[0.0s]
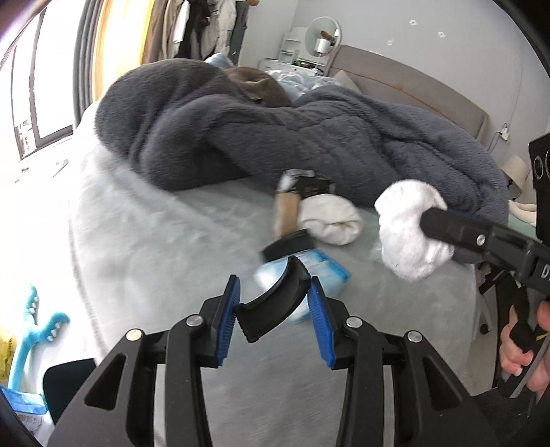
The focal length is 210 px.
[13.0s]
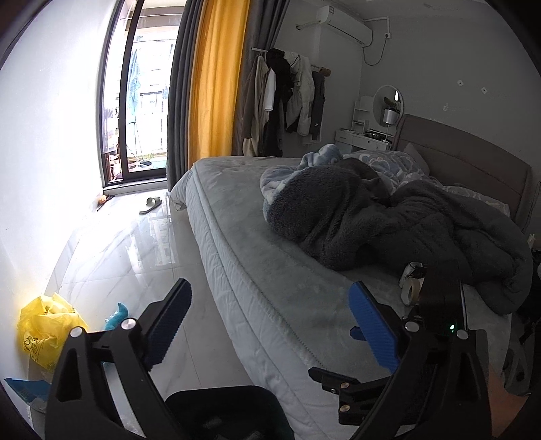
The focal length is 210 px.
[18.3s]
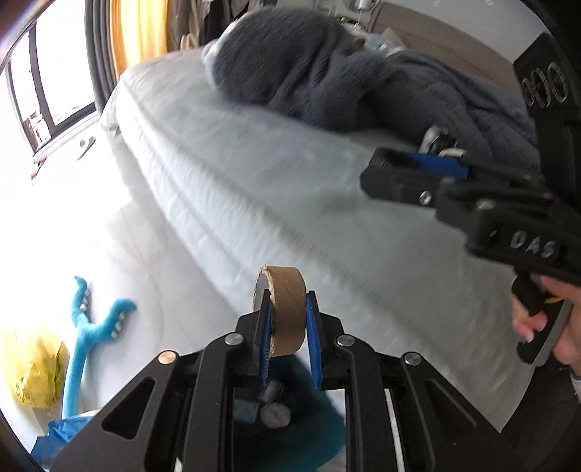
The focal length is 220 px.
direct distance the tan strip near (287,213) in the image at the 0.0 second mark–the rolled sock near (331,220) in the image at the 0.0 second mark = 58mm
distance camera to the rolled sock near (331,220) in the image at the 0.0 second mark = 234mm
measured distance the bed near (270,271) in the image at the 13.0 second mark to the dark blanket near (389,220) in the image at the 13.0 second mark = 247mm
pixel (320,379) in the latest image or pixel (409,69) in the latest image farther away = pixel (409,69) in the latest image
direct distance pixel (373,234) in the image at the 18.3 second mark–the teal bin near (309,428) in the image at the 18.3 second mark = 456mm
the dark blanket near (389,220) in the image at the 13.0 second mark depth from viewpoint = 353mm
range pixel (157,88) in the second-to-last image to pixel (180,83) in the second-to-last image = 437mm
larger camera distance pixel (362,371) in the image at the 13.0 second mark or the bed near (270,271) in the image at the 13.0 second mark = the bed near (270,271) in the image at the 13.0 second mark
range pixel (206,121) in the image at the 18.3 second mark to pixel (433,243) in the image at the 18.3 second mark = 302mm
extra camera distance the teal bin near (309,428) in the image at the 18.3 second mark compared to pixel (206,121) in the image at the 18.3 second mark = 103mm
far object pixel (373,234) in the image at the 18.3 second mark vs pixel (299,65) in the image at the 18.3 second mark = pixel (299,65) in the image at the 18.3 second mark
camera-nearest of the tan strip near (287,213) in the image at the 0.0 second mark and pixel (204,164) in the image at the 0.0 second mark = the tan strip near (287,213) in the image at the 0.0 second mark
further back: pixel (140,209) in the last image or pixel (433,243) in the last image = pixel (140,209) in the last image
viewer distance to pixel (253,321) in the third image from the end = 107mm
